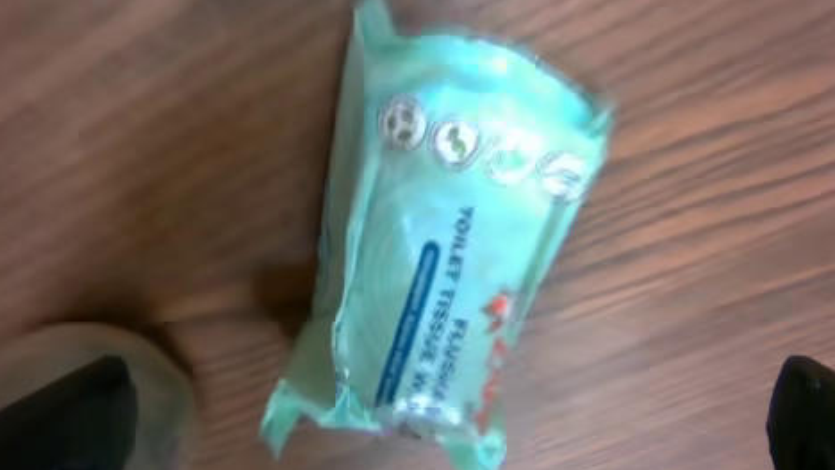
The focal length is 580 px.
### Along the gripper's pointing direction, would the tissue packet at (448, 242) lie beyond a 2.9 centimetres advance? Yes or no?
yes

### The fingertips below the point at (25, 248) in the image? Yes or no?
yes

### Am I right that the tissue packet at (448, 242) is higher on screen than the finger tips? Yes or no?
yes

